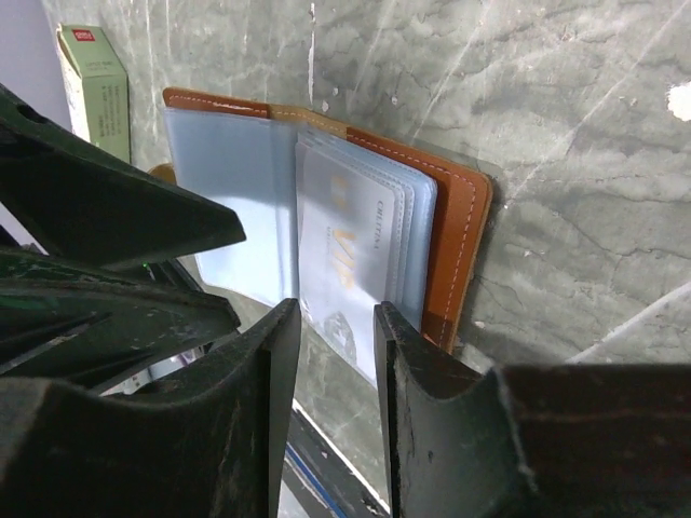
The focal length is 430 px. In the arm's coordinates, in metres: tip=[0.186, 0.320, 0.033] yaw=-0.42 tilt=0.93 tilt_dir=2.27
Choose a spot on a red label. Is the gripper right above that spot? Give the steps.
Red label: pixel (82, 35)
Where the gripper would land: (365, 294)
Error right in the image ≈ -0.317 m
Error up in the image ≈ 0.075 m
Image right, in the arm's axes = (cos(yaw), sin(yaw)) = (cos(-0.42), sin(-0.42)) = (0.913, -0.408)
Image up, in the arm's axes = (-sin(yaw), cos(yaw)) = (0.408, 0.913)
Move = error right · image right + error up · image up = -0.317 · (0.913, -0.408) + 0.075 · (0.408, 0.913) = (-0.259, 0.198) m
Goal = tip + move = (0.186, 0.320) + (-0.259, 0.198) = (-0.073, 0.518) m
Length of the move = √((-0.259)² + 0.198²) = 0.326 m
Lined up (within 0.02 m)? 0.326 ≥ 0.02, so no
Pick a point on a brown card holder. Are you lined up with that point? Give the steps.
Brown card holder: pixel (464, 189)
Where the gripper would land: (365, 294)
Error right in the image ≈ 0.030 m
Error up in the image ≈ 0.047 m
Image right, in the arm's axes = (cos(yaw), sin(yaw)) = (cos(-0.42), sin(-0.42)) = (0.913, -0.408)
Image up, in the arm's axes = (-sin(yaw), cos(yaw)) = (0.408, 0.913)
Move = error right · image right + error up · image up = 0.030 · (0.913, -0.408) + 0.047 · (0.408, 0.913) = (0.047, 0.031) m
Goal = tip + move = (0.186, 0.320) + (0.047, 0.031) = (0.233, 0.351) m
Length of the move = √(0.047² + 0.031²) = 0.056 m
Lined up (within 0.02 m)? 0.056 ≥ 0.02, so no
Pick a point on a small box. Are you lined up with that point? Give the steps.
Small box: pixel (94, 75)
Where the gripper would land: (365, 294)
Error right in the image ≈ -0.285 m
Error up in the image ≈ 0.050 m
Image right, in the arm's axes = (cos(yaw), sin(yaw)) = (cos(-0.42), sin(-0.42)) = (0.913, -0.408)
Image up, in the arm's axes = (-sin(yaw), cos(yaw)) = (0.408, 0.913)
Move = error right · image right + error up · image up = -0.285 · (0.913, -0.408) + 0.050 · (0.408, 0.913) = (-0.240, 0.162) m
Goal = tip + move = (0.186, 0.320) + (-0.240, 0.162) = (-0.054, 0.482) m
Length of the move = √((-0.240)² + 0.162²) = 0.290 m
Lined up (within 0.02 m)? 0.290 ≥ 0.02, so no
